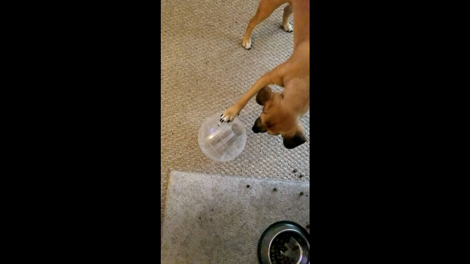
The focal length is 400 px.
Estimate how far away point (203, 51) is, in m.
1.708
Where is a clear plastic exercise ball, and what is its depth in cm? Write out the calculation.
Position in the image: (221, 138)
Opposite edges: (199, 133), (246, 143)
Span in the image = √((246 − 199)² + (143 − 133)²) = 48 px
Actual span ≈ 18.0 cm
Distance = focal length × actual span ÷ span in the image = 400 × 18.0 ÷ 48 = 150.0 cm
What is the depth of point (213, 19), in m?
1.765
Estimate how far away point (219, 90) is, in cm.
166.7
